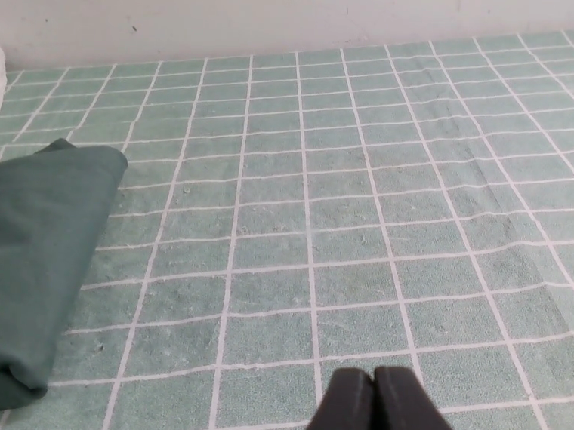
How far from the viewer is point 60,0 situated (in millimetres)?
738

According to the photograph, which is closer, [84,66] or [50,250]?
[50,250]

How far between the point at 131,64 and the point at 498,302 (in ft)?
1.716

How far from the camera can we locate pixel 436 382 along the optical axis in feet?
1.036

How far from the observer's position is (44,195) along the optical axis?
41.5 cm

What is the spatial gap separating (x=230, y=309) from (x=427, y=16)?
19.04 inches

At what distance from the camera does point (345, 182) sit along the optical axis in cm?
49.0

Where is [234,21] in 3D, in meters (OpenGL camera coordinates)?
(-0.055, 0.205, -0.745)

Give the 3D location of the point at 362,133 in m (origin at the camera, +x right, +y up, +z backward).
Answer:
(0.062, 0.067, -0.560)

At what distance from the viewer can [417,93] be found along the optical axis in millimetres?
622

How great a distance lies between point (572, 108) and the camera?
568 millimetres

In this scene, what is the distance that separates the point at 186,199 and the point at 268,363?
0.181m

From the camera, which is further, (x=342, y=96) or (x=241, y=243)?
(x=342, y=96)

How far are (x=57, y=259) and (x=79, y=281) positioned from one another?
19mm

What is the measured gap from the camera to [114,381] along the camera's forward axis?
0.340 m

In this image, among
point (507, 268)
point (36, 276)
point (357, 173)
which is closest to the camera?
point (36, 276)

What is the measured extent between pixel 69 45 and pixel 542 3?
19.97 inches

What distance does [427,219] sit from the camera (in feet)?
1.438

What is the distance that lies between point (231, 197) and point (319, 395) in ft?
0.663

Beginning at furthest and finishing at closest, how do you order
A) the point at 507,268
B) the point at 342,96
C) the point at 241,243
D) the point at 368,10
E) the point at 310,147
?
the point at 368,10 > the point at 342,96 > the point at 310,147 > the point at 241,243 > the point at 507,268

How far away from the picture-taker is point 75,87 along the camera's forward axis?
708 mm

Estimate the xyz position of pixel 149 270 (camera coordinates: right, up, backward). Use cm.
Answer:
(-8.2, -3.3, -41.7)
